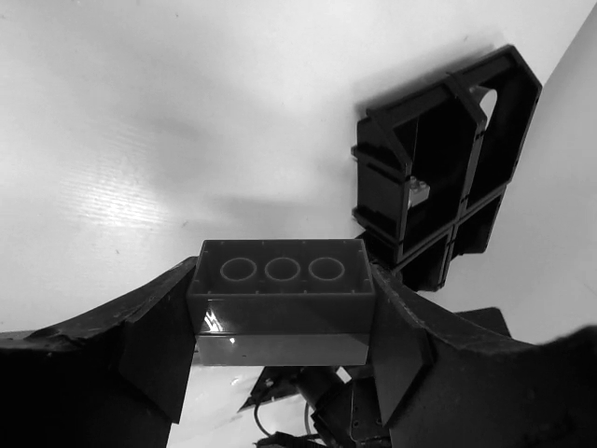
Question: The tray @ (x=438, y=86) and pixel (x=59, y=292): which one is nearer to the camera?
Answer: pixel (x=59, y=292)

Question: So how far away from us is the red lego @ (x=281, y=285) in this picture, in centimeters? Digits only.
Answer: 12.4

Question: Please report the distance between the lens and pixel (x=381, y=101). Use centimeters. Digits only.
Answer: 39.5

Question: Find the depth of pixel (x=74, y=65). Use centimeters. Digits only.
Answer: 21.7

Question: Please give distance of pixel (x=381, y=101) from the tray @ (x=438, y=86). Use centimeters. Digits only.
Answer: 6.1

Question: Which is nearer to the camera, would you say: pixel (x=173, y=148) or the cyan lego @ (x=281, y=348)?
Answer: cyan lego @ (x=281, y=348)

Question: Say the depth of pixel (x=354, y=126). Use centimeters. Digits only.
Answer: 38.8

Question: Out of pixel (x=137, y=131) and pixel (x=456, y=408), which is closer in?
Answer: pixel (x=456, y=408)

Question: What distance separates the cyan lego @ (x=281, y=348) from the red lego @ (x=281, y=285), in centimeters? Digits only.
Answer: 2.7

